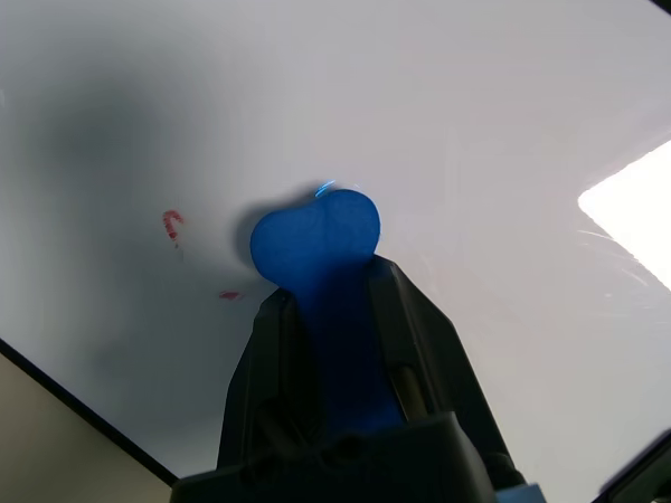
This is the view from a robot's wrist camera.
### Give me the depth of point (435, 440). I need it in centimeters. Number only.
6.3

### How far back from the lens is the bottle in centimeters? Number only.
no bottle in this image

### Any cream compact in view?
no

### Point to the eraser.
(310, 245)

